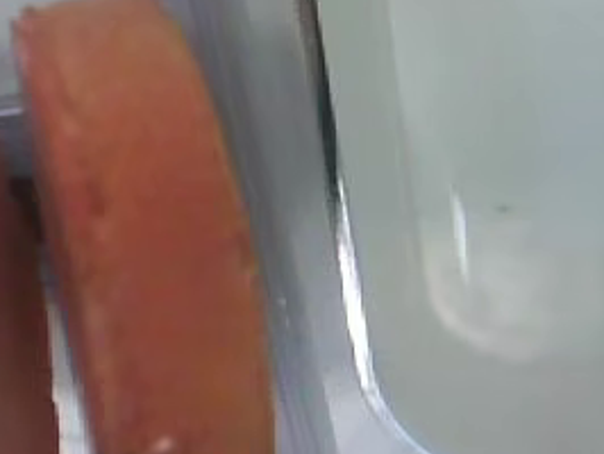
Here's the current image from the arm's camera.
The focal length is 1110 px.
The image puts the point at column 21, row 418 at a depth of one hundred sixty-five millimetres.
In this image, the depth of the tomato slice seen at column 141, row 266 is roughly ninety-seven millimetres.
The point at column 378, row 209 and the point at column 153, row 359 differ in depth, and the closer of them is the point at column 153, row 359.
As the crow flies, the tomato slice seen at column 141, row 266 to the point at column 112, row 105 is seventeen millimetres.
